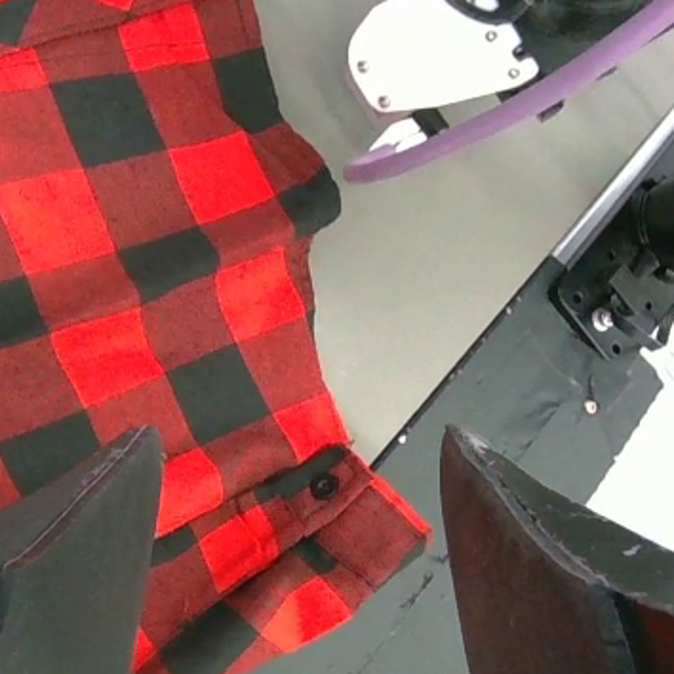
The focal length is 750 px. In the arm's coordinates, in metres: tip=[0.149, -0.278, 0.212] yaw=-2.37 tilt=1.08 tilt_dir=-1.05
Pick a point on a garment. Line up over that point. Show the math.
Garment: at (0, 204)
Where the gripper would land: (121, 456)
Gap right in the picture: about -0.055 m
Gap up in the picture: about 0.106 m
Picture right, in the arm's axes = (cos(yaw), sin(yaw)) = (cos(-2.37), sin(-2.37)) = (-0.717, -0.697)
Picture up, in the arm's axes = (-sin(yaw), cos(yaw)) = (0.697, -0.717)
Move = gap right * picture right + gap up * picture up = -0.055 * (-0.717, -0.697) + 0.106 * (0.697, -0.717) = (0.113, -0.038) m
Target = tip + move = (0.149, -0.278) + (0.113, -0.038) = (0.262, -0.316) m
Length of the move = sqrt(0.113^2 + (-0.038)^2) = 0.119 m
Already lined up (within 0.02 m)? 0.119 >= 0.02, so no
